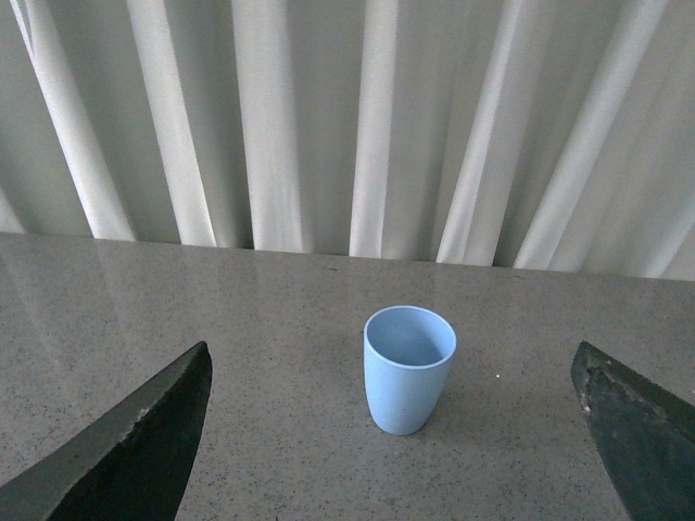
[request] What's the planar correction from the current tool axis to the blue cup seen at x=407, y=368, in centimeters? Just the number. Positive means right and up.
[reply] (3.8, -16.6)
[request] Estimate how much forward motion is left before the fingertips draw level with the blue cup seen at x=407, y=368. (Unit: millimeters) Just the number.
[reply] 173
